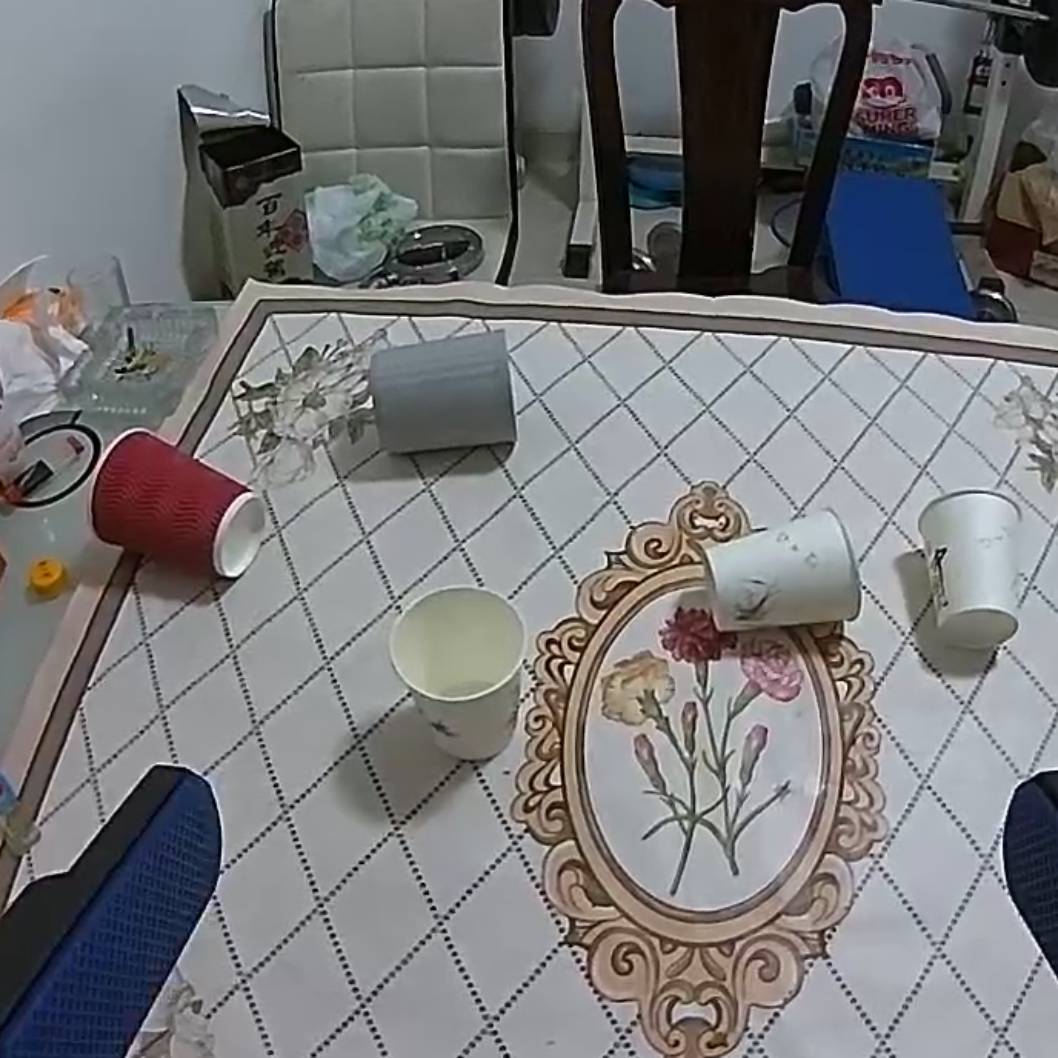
the flowered cup seen at (783, 569) measured width: 6cm
the flowered cup seen at (783, 569) observed depth: 58cm
lens-to-upside-down cup seen at (966, 569) distance: 59cm
distance camera to the tablecloth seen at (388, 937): 47cm
length (the flowered cup seen at (783, 569)): 9cm
